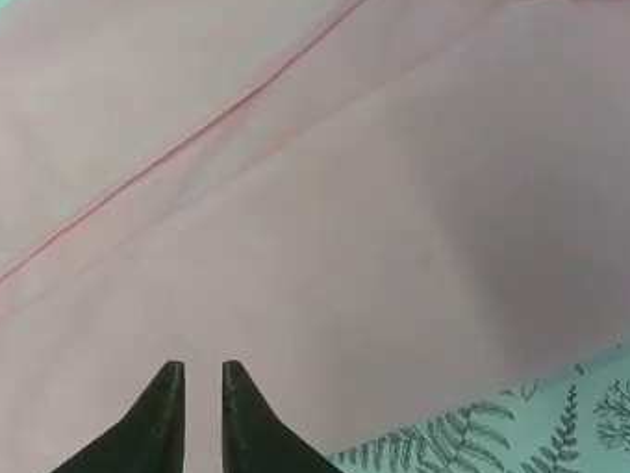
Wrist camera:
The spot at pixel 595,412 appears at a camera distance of 24.0 centimetres.
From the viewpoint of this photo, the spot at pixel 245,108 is 28.0 centimetres away.
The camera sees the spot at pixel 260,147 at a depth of 27.8 centimetres.
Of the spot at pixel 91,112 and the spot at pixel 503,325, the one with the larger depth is the spot at pixel 91,112.
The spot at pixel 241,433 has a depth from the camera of 10.3 centimetres.
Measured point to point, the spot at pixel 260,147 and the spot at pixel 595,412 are 14.6 centimetres apart.
